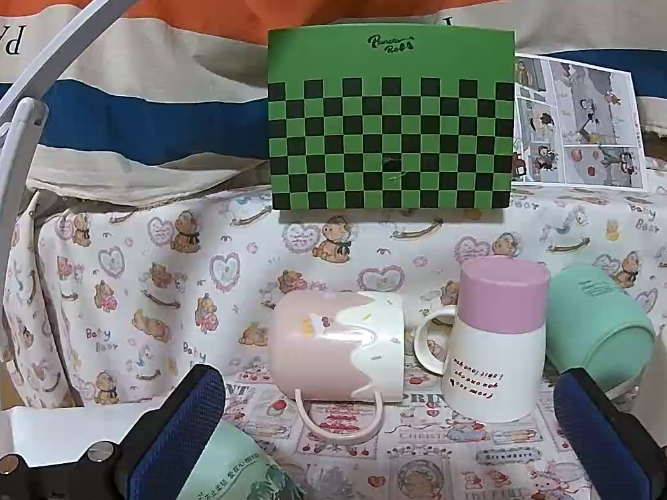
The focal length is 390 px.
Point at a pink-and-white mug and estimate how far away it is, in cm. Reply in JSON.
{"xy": [335, 353], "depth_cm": 25.2}
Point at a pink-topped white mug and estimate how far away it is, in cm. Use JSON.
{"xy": [497, 340], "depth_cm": 25.0}
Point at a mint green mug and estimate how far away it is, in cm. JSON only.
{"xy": [598, 327], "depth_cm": 24.9}
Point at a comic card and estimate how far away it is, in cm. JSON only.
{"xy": [579, 127], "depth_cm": 39.2}
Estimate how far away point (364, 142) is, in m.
0.263
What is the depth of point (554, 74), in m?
0.392
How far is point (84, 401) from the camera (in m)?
0.314
